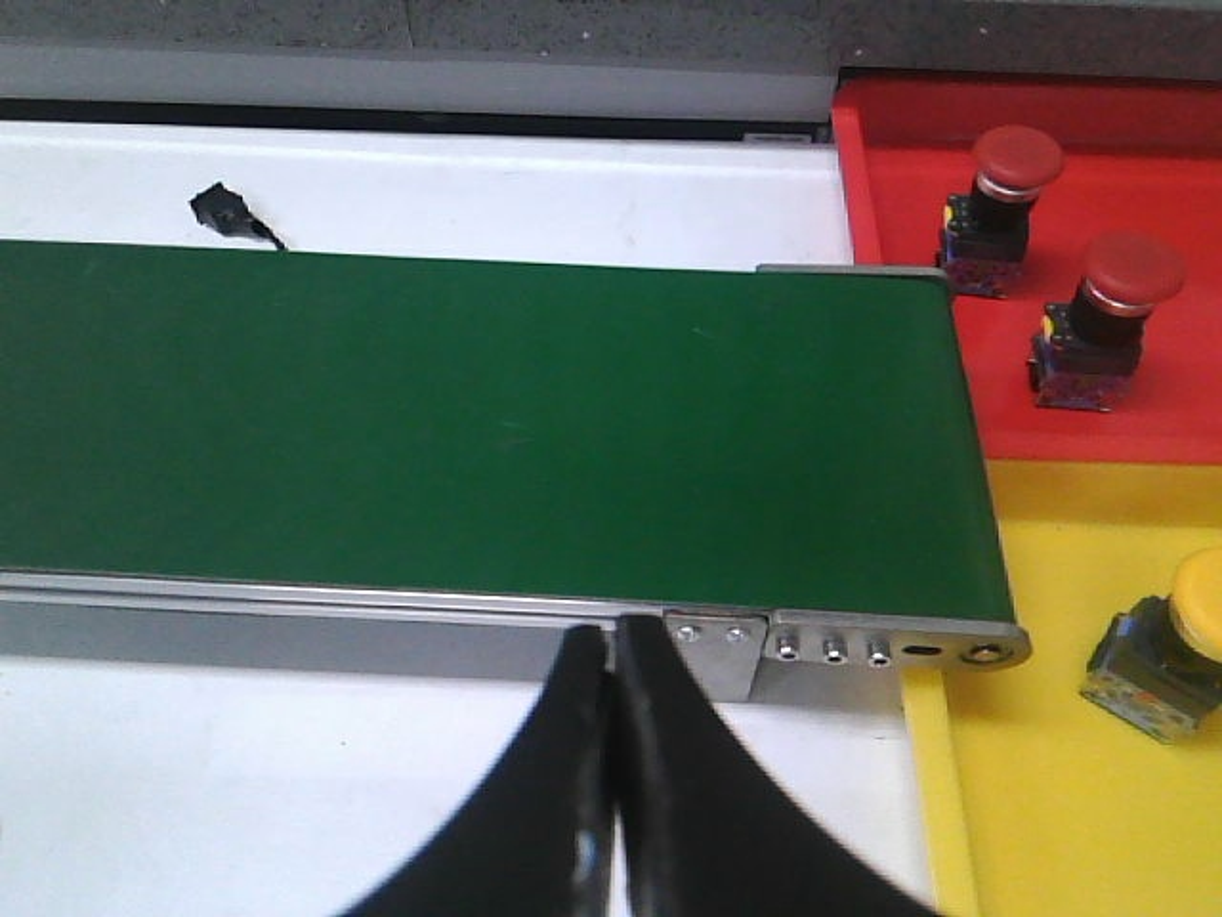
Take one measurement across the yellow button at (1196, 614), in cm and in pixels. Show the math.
Real span: about 2.9 cm
Opposite edges: (1196, 554), (1196, 650)
Span in pixels = 650 - 554 = 96 px
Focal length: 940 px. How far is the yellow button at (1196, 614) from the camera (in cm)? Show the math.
Distance from the camera = focal length * real span / span in pixels = 940 * 2.9 / 96 = 28.4 cm
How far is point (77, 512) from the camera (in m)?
0.316
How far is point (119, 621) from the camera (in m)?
0.325
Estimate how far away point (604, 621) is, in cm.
29.8
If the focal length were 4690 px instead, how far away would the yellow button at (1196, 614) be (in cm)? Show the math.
Distance from the camera = focal length * real span / span in pixels = 4690 * 2.9 / 96 = 141.7 cm
